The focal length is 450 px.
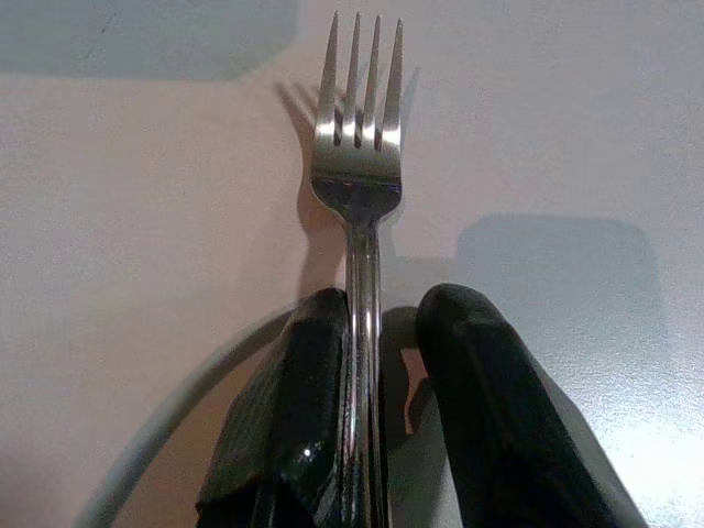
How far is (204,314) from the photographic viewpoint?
10.4cm

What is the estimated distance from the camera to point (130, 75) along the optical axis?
132mm

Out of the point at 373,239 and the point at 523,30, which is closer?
the point at 373,239

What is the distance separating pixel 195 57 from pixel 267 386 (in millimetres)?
112

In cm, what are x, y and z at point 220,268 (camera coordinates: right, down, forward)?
(-3.3, 0.2, 11.0)

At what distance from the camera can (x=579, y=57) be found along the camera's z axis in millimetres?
148

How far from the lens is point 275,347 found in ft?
0.250

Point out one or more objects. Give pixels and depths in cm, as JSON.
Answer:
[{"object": "fork", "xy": [358, 165], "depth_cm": 11.6}]

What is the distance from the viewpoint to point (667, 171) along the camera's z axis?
0.133m

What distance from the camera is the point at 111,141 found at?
122mm

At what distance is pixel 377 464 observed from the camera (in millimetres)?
80

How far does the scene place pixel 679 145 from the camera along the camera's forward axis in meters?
0.137

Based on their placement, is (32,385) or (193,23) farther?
(193,23)

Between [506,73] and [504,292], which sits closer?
[504,292]

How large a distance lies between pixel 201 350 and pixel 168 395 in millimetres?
11

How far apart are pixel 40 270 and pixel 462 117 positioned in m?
0.121

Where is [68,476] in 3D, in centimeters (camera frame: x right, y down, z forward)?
(-5.7, 4.3, 8.9)

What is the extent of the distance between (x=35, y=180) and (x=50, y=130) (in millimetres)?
16
